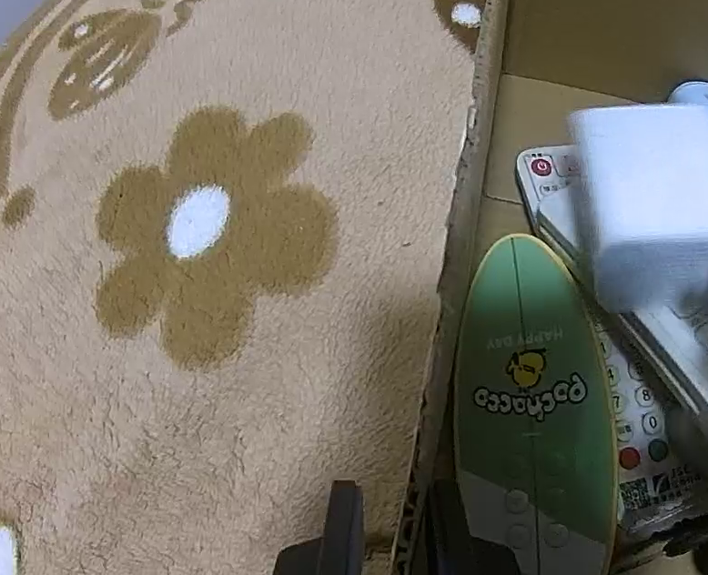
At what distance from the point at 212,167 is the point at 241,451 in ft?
0.411

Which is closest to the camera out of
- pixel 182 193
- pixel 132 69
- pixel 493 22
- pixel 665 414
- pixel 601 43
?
pixel 493 22

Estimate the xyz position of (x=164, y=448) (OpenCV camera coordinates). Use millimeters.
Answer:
(-73, 59, 198)

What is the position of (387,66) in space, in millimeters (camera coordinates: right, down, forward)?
(14, -104, 249)

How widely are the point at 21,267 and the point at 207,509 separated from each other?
156mm

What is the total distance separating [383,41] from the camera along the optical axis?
256mm

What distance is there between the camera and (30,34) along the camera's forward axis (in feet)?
1.138

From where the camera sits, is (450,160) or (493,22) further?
(450,160)

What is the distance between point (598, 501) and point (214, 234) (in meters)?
0.177

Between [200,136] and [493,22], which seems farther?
[200,136]

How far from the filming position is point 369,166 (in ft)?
0.752

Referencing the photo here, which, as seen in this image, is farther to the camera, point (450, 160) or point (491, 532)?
point (450, 160)

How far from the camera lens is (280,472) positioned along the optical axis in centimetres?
18.8

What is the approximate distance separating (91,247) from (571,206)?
0.673 ft

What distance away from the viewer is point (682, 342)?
0.417ft

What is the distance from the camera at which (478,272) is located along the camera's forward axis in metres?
0.194

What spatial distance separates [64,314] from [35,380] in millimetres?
32

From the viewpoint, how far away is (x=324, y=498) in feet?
0.600

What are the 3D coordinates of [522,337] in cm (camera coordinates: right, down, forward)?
(5.5, 1.6, 17.8)

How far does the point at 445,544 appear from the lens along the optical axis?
0.087m

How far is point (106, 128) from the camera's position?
27.1 cm

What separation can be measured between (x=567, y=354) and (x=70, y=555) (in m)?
0.203

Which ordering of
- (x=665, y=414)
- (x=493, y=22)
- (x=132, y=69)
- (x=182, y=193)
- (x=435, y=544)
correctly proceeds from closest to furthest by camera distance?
(x=435, y=544)
(x=493, y=22)
(x=665, y=414)
(x=182, y=193)
(x=132, y=69)
